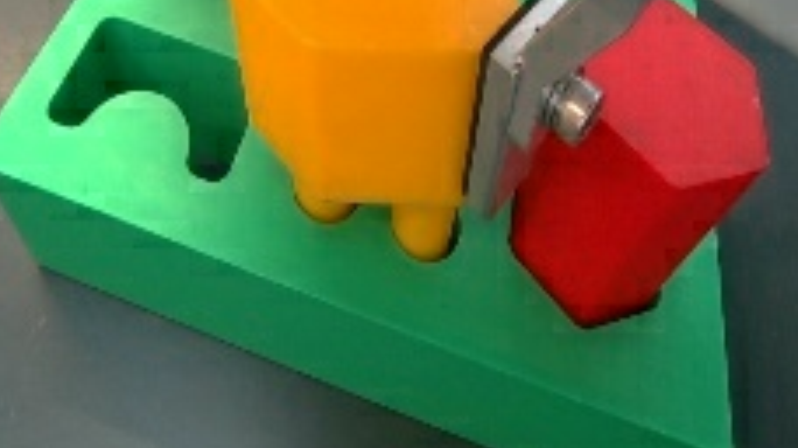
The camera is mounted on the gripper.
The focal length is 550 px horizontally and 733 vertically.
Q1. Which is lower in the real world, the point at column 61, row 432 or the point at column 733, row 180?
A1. the point at column 61, row 432

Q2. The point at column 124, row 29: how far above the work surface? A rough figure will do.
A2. 5 centimetres

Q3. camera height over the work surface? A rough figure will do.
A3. 19 centimetres

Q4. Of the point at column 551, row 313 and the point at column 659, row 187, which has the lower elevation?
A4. the point at column 551, row 313

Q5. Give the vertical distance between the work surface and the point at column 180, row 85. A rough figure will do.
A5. 3 centimetres

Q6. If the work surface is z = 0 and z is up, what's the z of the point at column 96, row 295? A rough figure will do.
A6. 0 centimetres

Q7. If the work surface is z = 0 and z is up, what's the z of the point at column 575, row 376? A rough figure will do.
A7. 5 centimetres

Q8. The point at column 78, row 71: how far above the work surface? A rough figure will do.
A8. 5 centimetres

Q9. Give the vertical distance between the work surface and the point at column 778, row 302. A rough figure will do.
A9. 4 centimetres

